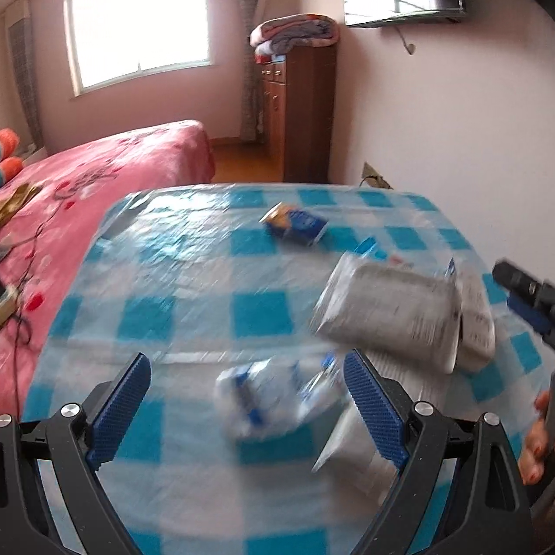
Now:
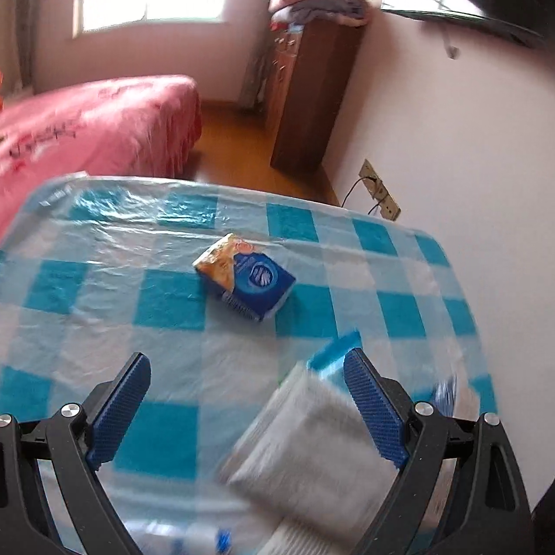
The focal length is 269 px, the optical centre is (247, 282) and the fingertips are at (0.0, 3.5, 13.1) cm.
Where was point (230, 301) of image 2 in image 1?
[290, 235]
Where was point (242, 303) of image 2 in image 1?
[298, 234]
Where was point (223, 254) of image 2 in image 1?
[279, 212]
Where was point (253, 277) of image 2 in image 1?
[301, 221]
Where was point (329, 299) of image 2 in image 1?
[352, 232]
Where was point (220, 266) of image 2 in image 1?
[278, 218]
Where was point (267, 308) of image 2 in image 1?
[314, 235]
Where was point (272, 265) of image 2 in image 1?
[310, 215]
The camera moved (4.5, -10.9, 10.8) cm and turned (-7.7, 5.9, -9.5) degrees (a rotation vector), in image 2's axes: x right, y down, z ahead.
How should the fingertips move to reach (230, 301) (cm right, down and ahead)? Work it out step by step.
In image 1: (290, 235)
Lens distortion: small
With the camera's turn undone = (290, 235) rotated by (7.7, -5.9, 9.5) degrees = (273, 203)
Shift in y = 203 − 301 = -98 px
Pixels from centre = 203 − 282 = -79 px
Depth = (focal length × move down − pixels from centre × move ahead) ÷ shift = (269 × (-10.9) − (-79) × 10.8) ÷ (-98) = (-2932.1 − (-853.2)) ÷ (-98) = -2078.9 ÷ (-98) = 21.2 cm
Right of the camera = (x − centre x) × depth ÷ focal length = (230 − 247) × 21.2 ÷ 269 = -1.3 cm
Down from the camera = (y − centre y) × depth ÷ focal length = (301 − 282) × 21.2 ÷ 269 = 1.5 cm
Offset = (right, down, depth) − fingertips = (-1.3, 1.5, 21.2) − (0.0, 3.5, 13.1) = (-1.3, -2.0, 8.1) cm
If I closed now, would that point be between the fingertips? no
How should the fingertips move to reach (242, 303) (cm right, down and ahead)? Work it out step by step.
In image 1: (298, 234)
Lens distortion: small
With the camera's turn undone = (298, 234) rotated by (7.7, -5.9, 9.5) degrees = (281, 204)
Shift in y = 204 − 303 = -99 px
Pixels from centre = 204 − 282 = -78 px
Depth = (focal length × move down − pixels from centre × move ahead) ÷ shift = (269 × (-10.9) − (-78) × 10.8) ÷ (-99) = (-2932.1 − (-842.4)) ÷ (-99) = -2089.7 ÷ (-99) = 21.1 cm
Right of the camera = (x − centre x) × depth ÷ focal length = (242 − 247) × 21.1 ÷ 269 = -0.4 cm
Down from the camera = (y − centre y) × depth ÷ focal length = (303 − 282) × 21.1 ÷ 269 = 1.6 cm
Offset = (right, down, depth) − fingertips = (-0.4, 1.6, 21.1) − (0.0, 3.5, 13.1) = (-0.4, -1.9, 8.0) cm
If I closed now, would that point be between the fingertips? no
